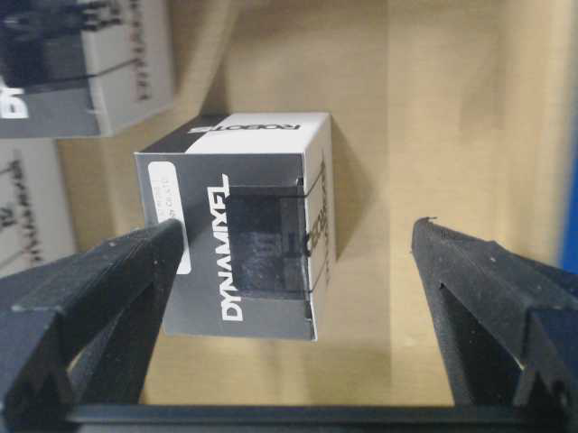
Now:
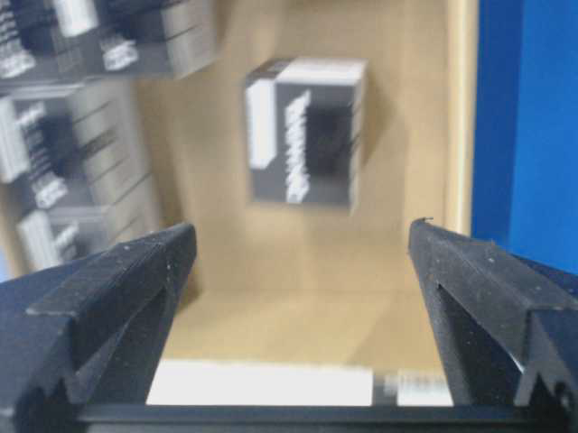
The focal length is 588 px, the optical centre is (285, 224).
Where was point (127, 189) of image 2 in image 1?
hidden
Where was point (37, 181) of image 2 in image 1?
out of view
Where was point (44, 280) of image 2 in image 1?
on the gripper
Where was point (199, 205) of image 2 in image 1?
hidden
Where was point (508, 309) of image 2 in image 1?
on the gripper
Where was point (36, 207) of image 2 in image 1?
out of view
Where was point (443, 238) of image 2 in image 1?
on the gripper
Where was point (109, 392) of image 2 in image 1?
on the gripper
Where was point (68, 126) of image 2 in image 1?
out of view
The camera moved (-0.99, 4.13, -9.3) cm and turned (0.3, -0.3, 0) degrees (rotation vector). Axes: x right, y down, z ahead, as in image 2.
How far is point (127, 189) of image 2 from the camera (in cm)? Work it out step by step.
In image 1: hidden, so can't triangulate
Depth by eye: about 30.0 cm
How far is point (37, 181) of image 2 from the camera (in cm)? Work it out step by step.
In image 1: out of view, so can't triangulate
Depth by eye: about 28.5 cm
